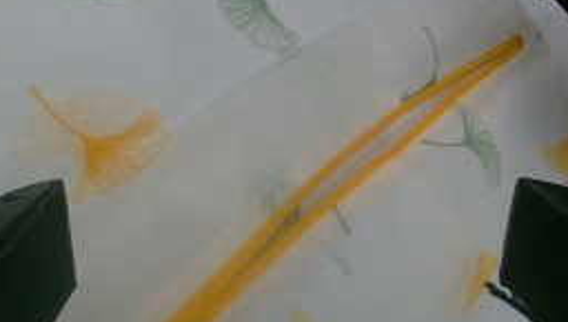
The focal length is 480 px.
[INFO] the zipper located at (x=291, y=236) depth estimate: 216 millimeters
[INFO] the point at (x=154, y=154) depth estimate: 196 millimeters
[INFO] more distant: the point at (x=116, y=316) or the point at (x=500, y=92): the point at (x=500, y=92)
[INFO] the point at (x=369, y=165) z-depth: 254 millimeters
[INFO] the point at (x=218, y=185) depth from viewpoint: 206 millimeters
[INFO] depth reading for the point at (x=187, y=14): 231 millimeters
